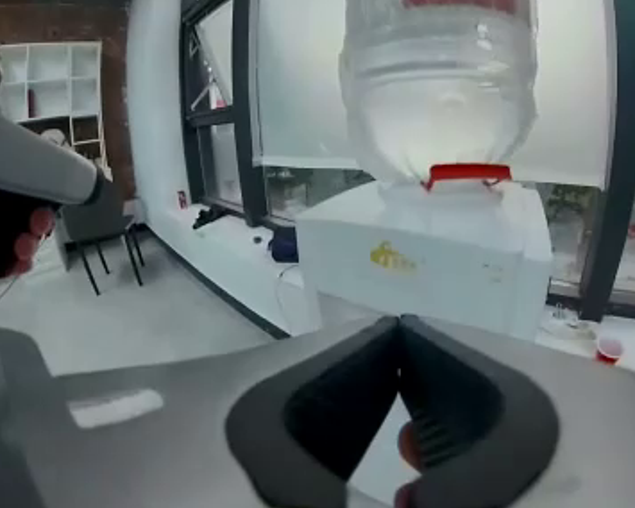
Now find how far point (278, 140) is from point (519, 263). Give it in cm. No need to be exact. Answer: 137 centimeters.
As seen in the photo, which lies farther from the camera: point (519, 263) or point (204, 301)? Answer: Point (204, 301).
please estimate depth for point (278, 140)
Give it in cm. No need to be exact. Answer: 135 centimeters.
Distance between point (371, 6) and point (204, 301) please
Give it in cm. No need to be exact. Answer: 175 centimeters.
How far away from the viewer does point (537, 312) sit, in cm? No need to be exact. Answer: 19 centimeters.
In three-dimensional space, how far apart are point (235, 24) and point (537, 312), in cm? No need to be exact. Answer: 174 centimeters.
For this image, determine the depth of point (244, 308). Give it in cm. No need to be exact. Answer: 148 centimeters.
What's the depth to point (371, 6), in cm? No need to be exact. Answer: 20 centimeters.
